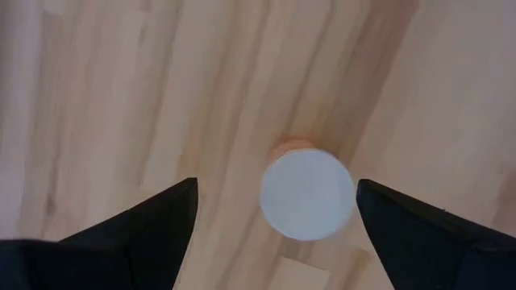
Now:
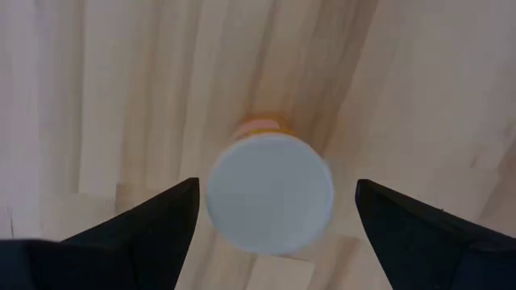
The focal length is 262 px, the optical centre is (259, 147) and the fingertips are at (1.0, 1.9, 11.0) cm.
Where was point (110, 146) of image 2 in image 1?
[172, 152]
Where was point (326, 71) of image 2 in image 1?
[352, 105]
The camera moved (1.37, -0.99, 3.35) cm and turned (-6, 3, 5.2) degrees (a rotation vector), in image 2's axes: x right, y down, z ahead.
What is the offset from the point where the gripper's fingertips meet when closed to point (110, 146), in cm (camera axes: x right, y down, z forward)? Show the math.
In image 1: (172, 152)
Lens distortion: small
Corrected for the turn = (172, 152) rotated by (6, -3, -5.2) degrees = (156, 133)
Disparity in x = 156 − 110 = 46 px
Pixels from centre = 156 − 259 = -103 px
Depth = (focal length × move right − pixels from centre × move ahead) / disparity = (262 × 1.37 − (-103) × 3.35) / 46 = (358.94 − (-345.05)) / 46 = 703.99 / 46 = 15.3 cm
Right of the camera = (x − centre x) × depth / focal length = (110 − 259) × 15.3 / 262 = -8.7 cm
Down from the camera = (y − centre y) × depth / focal length = (146 − 147) × 15.3 / 262 = -0.1 cm
Offset = (right, down, depth) − fingertips = (-8.7, -0.1, 15.3) − (1.0, 1.9, 11.0) = (-9.7, -2.0, 4.3) cm
Would closing now pinch that exact spot? no
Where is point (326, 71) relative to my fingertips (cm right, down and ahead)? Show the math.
In image 1: (352, 105)
Lens distortion: small
Corrected for the turn = (352, 105) rotated by (6, -3, -5.2) degrees = (333, 69)
Disparity in x = 333 − 326 = 7 px, too small to triangulate
Estimated depth ≈ 14.2 cm
Right of the camera = (x − centre x) × depth / focal length = (326 − 259) × 14.2 / 262 = 3.6 cm
Down from the camera = (y − centre y) × depth / focal length = (71 − 147) × 14.2 / 262 = -4.1 cm
Offset = (right, down, depth) − fingertips = (3.6, -4.1, 14.2) − (1.0, 1.9, 11.0) = (2.6, -6.0, 3.2) cm
Would closing now pinch that exact spot? no
